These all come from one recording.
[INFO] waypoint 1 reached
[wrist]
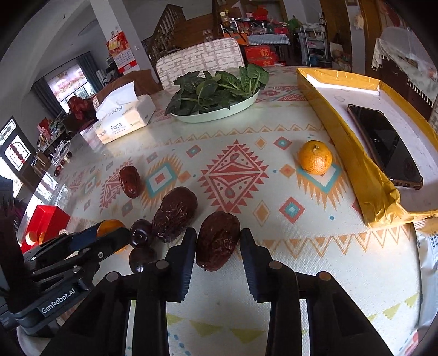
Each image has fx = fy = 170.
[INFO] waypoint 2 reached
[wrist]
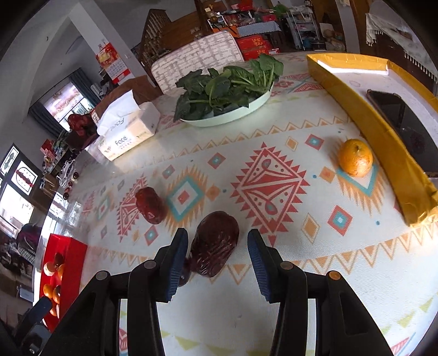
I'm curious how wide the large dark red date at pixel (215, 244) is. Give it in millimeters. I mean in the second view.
29 mm
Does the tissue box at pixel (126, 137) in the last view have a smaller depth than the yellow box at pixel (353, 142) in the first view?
no
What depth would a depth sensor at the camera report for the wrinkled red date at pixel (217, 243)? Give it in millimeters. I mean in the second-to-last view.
109 mm
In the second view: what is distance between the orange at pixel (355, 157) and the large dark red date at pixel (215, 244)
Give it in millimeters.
128 mm
